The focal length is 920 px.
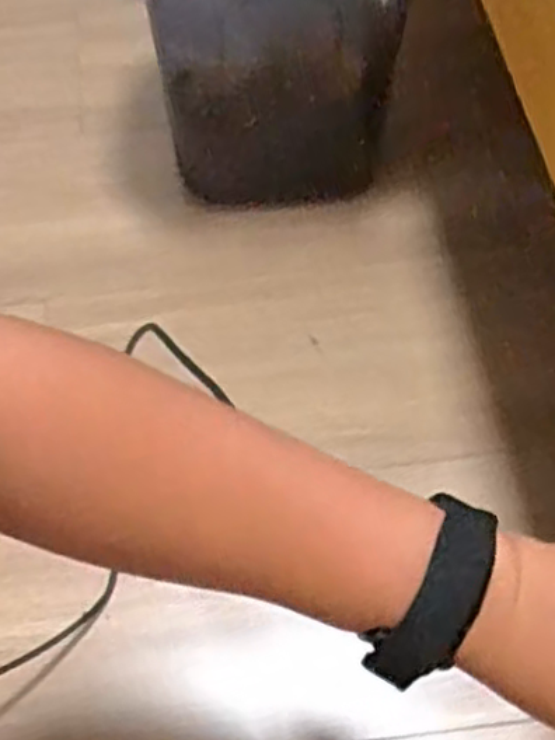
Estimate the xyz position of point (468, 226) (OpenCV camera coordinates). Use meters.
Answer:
(0.157, -0.117, 0.771)

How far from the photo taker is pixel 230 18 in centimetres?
62.3

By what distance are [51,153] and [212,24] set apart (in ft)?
0.89

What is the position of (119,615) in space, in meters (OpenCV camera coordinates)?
(-0.110, 0.171, 0.626)

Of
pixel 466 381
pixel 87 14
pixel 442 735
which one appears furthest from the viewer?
pixel 87 14

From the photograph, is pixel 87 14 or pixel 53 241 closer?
pixel 53 241

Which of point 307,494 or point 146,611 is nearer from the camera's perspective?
point 307,494

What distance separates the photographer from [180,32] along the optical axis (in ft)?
2.07

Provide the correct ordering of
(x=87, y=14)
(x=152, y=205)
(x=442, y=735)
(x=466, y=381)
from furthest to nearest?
(x=87, y=14), (x=152, y=205), (x=466, y=381), (x=442, y=735)

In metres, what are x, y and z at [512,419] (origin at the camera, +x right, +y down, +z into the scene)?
(0.177, 0.039, 0.698)

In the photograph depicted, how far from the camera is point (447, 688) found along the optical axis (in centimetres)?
59.5

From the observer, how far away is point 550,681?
325 mm

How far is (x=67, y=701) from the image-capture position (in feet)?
1.97

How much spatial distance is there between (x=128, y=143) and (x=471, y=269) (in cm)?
33.2

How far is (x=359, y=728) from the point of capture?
58.1 centimetres

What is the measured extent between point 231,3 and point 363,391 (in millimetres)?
298

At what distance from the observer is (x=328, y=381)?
0.73m

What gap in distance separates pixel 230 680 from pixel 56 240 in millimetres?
408

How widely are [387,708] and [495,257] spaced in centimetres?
36.9

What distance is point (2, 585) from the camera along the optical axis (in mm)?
641

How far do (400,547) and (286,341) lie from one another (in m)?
0.43

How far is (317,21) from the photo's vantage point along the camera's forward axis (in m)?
0.66

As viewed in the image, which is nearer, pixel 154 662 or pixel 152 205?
pixel 154 662
